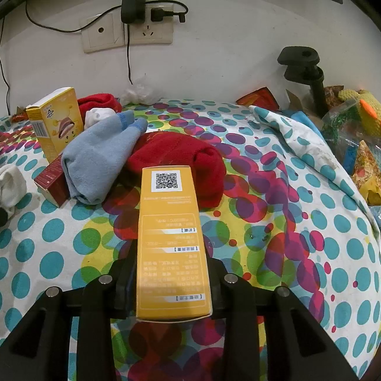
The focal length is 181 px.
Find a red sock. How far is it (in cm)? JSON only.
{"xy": [182, 158], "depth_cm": 12.6}
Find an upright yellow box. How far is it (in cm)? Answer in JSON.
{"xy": [58, 123], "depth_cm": 14.9}
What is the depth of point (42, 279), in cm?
10.9
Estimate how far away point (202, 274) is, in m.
0.070
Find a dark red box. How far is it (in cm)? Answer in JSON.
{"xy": [53, 179], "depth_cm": 13.7}
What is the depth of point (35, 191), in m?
0.167
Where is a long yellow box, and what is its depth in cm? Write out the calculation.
Pixel: (170, 234)
Endpoints: (137, 245), (204, 241)
Span in the image = √((204 − 137)² + (245 − 241)²) = 67 px
True span ≈ 3.0 cm
Depth = focal length × true span ÷ span in the image = 181 × 3.0 ÷ 67 = 8.1 cm
